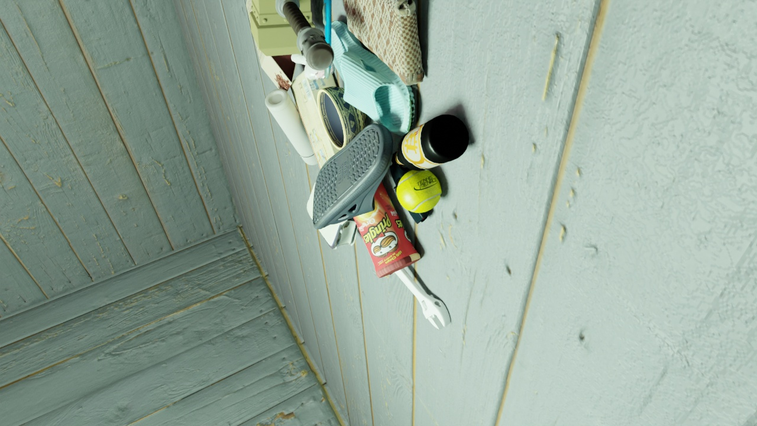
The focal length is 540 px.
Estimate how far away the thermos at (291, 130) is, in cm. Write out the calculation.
Edge pixels: (271, 91), (317, 163)
Physical size parallel to the image plane ≈ 19.2 cm
Size in pixels = sqrt((317 - 271)^2 + (163 - 91)^2) = 85 px
Depth = focal length * physical size / size in pixels = 540 * 19.2 / 85 = 122.0 cm
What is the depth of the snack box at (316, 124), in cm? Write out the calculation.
Edge pixels: (305, 69), (333, 155)
Physical size parallel to the image plane ≈ 18.4 cm
Size in pixels = sqrt((333 - 305)^2 + (155 - 69)^2) = 90 px
Depth = focal length * physical size / size in pixels = 540 * 18.4 / 90 = 110.4 cm
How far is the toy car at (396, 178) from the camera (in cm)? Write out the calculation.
Edge pixels: (393, 163), (424, 220)
Physical size parallel to the image plane ≈ 10.6 cm
Size in pixels = sqrt((424 - 393)^2 + (220 - 163)^2) = 65 px
Depth = focal length * physical size / size in pixels = 540 * 10.6 / 65 = 88.1 cm
